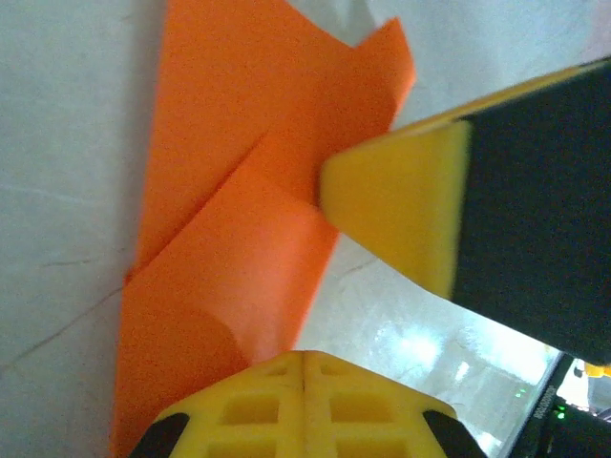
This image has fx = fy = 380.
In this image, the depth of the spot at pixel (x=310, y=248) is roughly 10.0 cm.
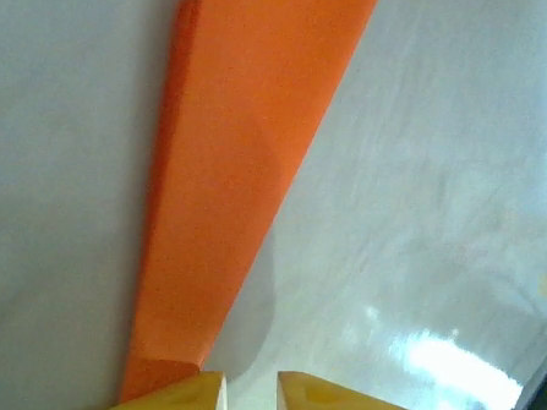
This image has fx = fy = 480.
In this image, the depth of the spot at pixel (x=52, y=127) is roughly 5.9 cm.
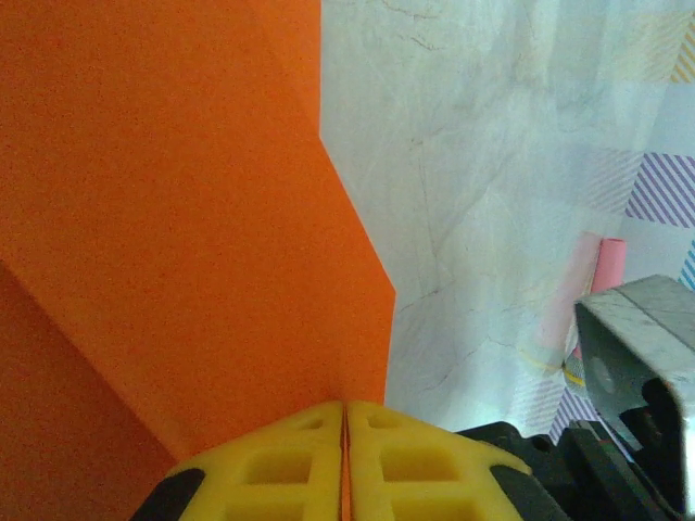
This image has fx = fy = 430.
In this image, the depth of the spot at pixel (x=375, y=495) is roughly 5.7 cm.
